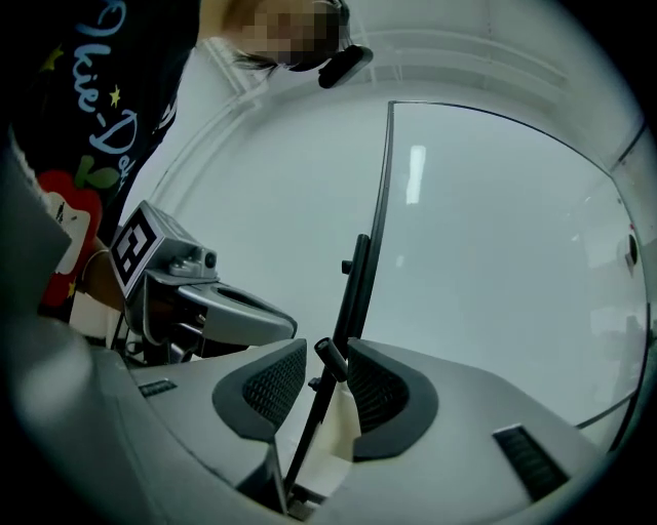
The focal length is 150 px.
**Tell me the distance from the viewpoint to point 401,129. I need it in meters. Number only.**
0.312

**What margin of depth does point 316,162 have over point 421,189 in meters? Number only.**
0.562

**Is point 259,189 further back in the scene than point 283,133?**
No

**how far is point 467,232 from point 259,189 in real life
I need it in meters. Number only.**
1.064

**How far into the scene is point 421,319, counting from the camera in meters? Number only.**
0.195

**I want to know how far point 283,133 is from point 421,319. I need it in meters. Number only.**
1.536

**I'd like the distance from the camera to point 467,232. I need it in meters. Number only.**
0.206

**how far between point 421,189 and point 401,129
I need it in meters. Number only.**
0.220

